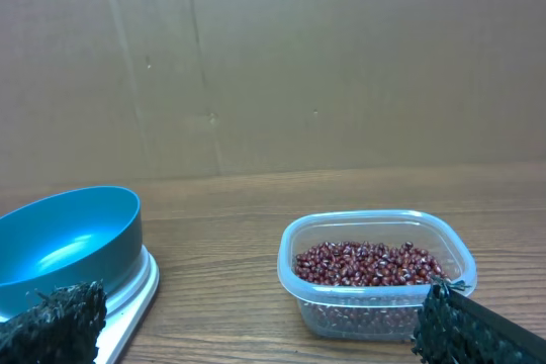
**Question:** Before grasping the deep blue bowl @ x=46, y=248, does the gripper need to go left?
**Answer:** Yep.

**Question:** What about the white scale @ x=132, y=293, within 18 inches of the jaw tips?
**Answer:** Yep.

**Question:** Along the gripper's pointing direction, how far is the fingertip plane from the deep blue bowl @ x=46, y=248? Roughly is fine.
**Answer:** 24 centimeters forward.

